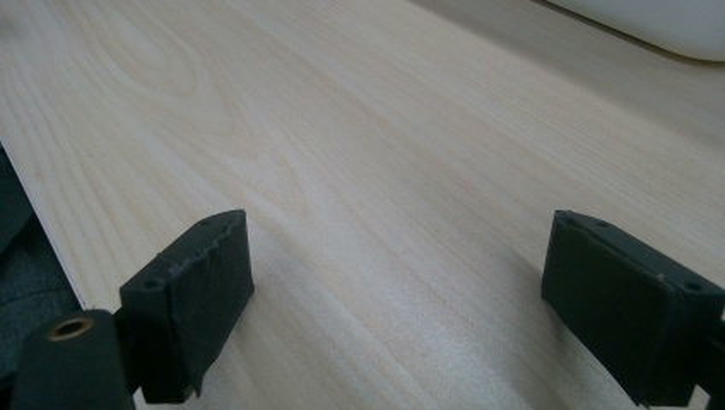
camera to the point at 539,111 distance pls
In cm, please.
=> Estimated at 14.1 centimeters.
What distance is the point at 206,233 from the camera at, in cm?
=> About 7.7 centimeters.
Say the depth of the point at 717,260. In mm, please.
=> The depth is 107 millimeters.
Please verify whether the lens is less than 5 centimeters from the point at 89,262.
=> No.
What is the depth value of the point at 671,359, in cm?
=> It's roughly 5.8 centimeters from the lens.
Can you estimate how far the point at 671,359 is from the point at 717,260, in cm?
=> 7.3 centimeters or so.
